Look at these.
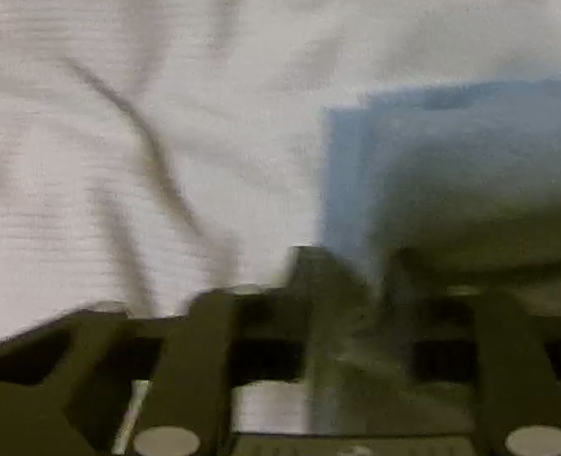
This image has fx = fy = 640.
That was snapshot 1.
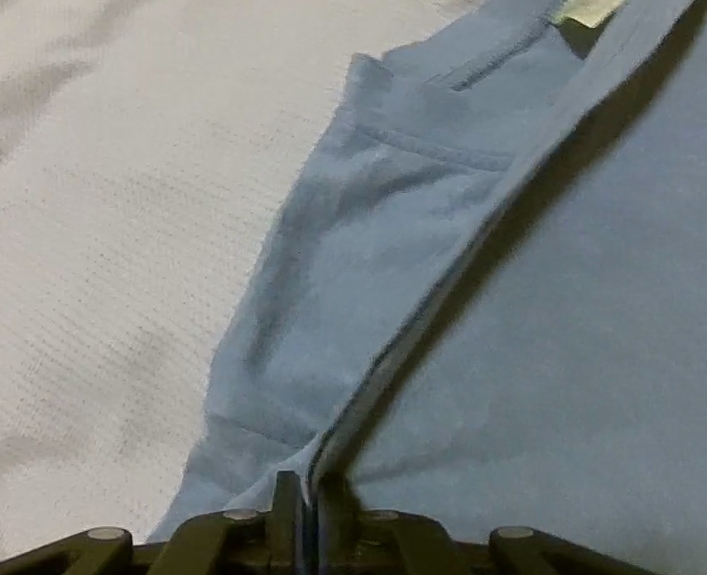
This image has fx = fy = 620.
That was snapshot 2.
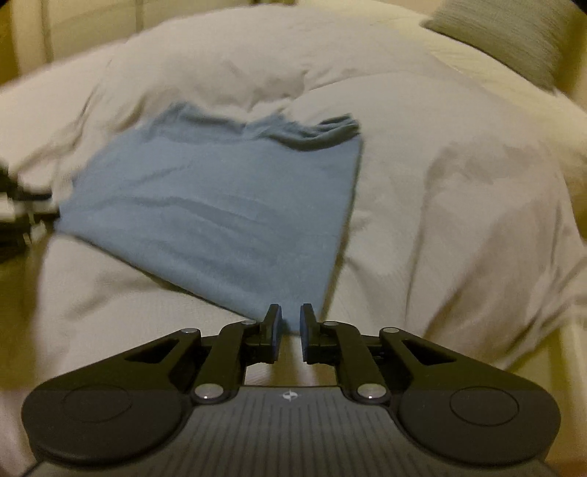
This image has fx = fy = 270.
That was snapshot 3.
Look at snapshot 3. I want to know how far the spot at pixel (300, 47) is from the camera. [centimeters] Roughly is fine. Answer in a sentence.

The spot at pixel (300, 47) appears at a camera distance of 43 centimeters.

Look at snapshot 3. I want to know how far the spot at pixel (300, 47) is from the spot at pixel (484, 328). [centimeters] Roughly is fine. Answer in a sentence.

The vector from the spot at pixel (300, 47) to the spot at pixel (484, 328) has a length of 56 centimeters.

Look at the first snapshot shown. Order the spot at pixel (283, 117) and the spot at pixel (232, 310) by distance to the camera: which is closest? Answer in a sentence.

Of the spot at pixel (283, 117) and the spot at pixel (232, 310), the camera is closer to the spot at pixel (232, 310).

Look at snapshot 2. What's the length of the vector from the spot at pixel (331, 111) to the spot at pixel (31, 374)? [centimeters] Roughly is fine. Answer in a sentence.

The real-world distance between the spot at pixel (331, 111) and the spot at pixel (31, 374) is approximately 14 centimeters.

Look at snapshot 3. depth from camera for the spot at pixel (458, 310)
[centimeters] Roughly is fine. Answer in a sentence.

The spot at pixel (458, 310) has a depth from the camera of 21 centimeters.

